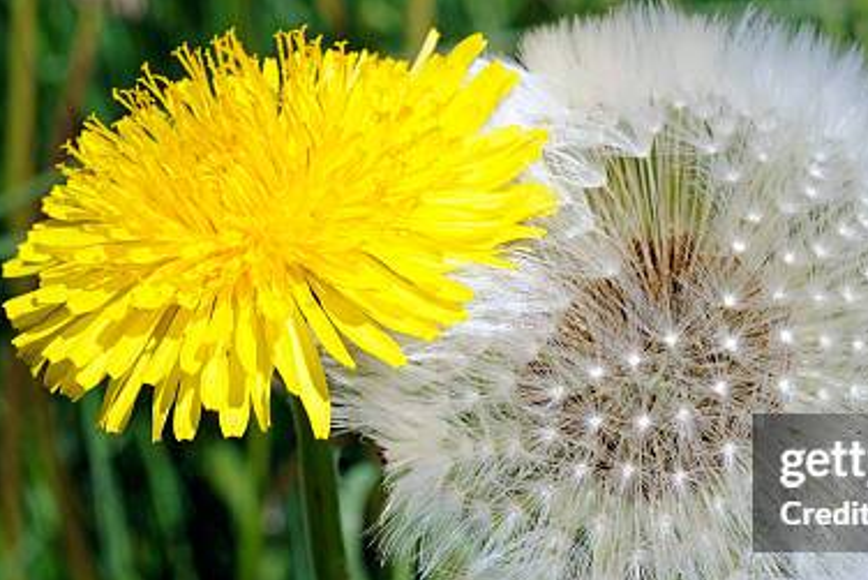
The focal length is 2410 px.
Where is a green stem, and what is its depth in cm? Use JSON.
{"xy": [17, 167], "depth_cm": 29.6}
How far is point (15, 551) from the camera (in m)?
0.28
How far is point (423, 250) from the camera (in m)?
0.18
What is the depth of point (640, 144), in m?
0.19
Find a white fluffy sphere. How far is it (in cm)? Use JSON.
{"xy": [677, 368], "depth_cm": 18.7}
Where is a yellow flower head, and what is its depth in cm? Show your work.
Location: (271, 227)
Edges: (17, 338), (539, 130)
Size in pixels = √((539 - 17)² + (338 - 130)²) = 562 px
Actual size ≈ 4.2 cm
Distance = focal length × actual size / size in pixels = 2410 × 4.2 / 562 = 18.0 cm
